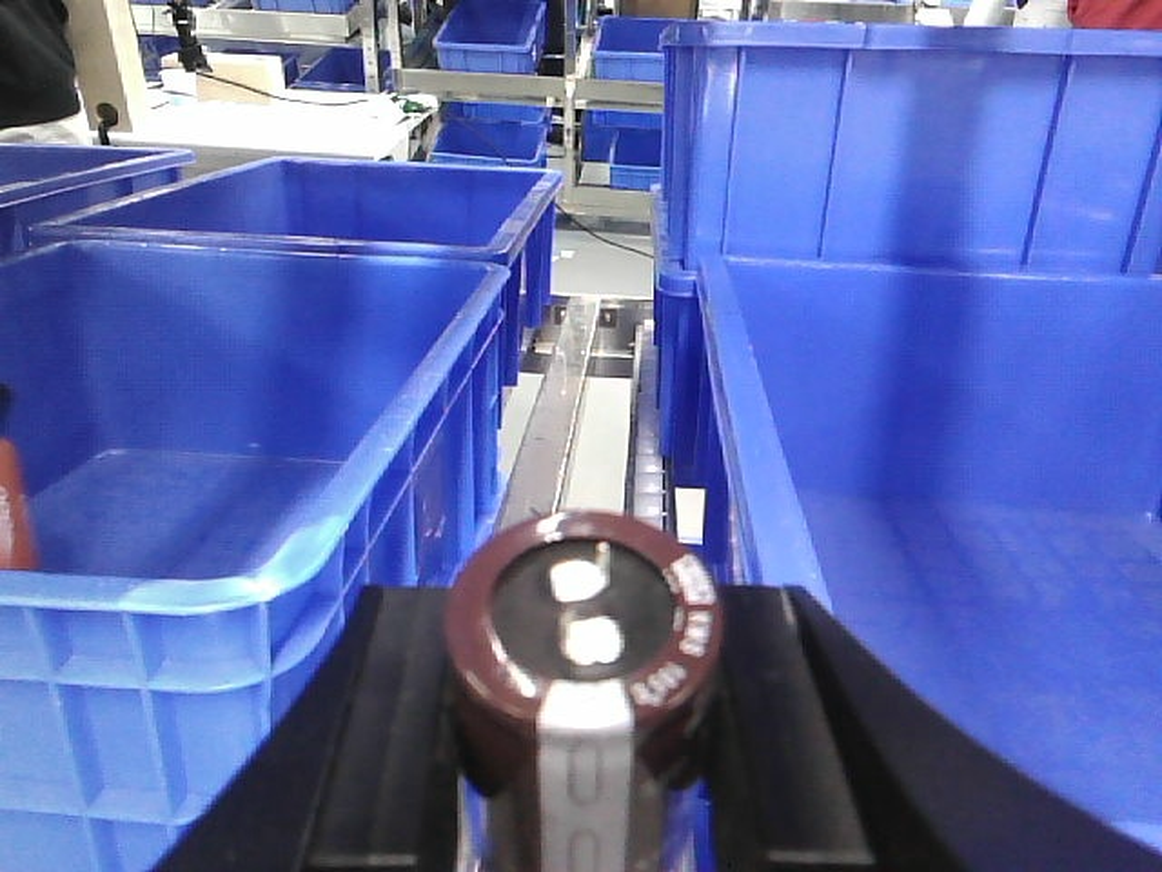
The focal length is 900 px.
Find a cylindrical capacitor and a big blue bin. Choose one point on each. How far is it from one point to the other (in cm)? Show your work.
Cylindrical capacitor: at (583, 625), depth ≈ 9.3 cm
Big blue bin: at (251, 431), depth ≈ 64.6 cm
Offset across the image ≈ 23.4 cm
Depth offset = 64.6 − 9.3 = 55.3 cm
Straight-line distance = √(offset across the image² + depth offset²) = √(23.4² + 55.3²) = 60.0 cm
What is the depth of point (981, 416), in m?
0.589
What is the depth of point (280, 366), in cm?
62.3
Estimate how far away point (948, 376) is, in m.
0.581
